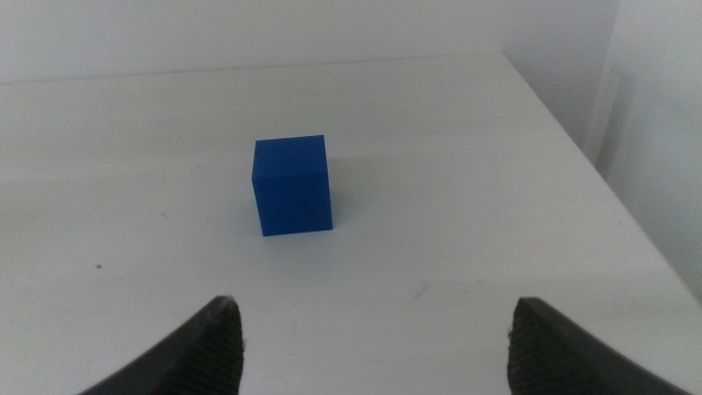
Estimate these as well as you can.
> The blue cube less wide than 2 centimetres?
no
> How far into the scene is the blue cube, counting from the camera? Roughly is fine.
33 centimetres
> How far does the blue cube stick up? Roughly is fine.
5 centimetres
